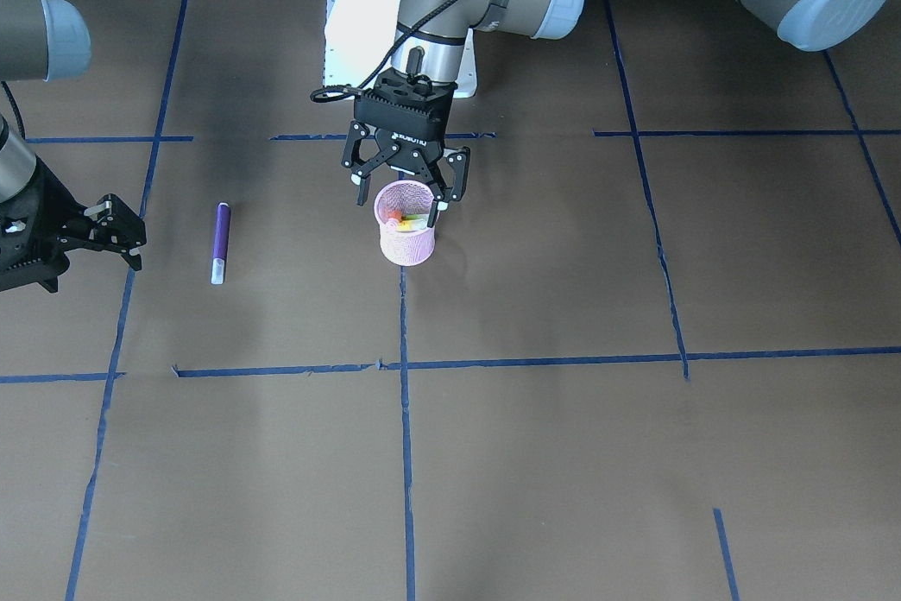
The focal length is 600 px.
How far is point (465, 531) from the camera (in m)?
0.750
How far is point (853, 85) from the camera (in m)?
1.088
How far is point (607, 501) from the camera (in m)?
0.775
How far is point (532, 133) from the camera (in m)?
1.011
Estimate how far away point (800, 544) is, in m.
0.760
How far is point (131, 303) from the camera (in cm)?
85.3
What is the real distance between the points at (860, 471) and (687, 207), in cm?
44.6
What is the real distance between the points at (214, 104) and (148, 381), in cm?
48.1
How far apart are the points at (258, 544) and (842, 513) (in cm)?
75.2
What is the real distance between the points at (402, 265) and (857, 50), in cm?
96.7
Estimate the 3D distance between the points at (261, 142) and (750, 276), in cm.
80.6
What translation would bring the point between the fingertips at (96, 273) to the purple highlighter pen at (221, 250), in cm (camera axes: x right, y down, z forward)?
6.0, -4.1, 21.5
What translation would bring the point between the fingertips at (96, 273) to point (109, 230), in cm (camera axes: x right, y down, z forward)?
3.7, -4.4, -4.1
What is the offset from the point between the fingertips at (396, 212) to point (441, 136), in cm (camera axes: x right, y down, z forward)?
5.7, -7.7, -7.3
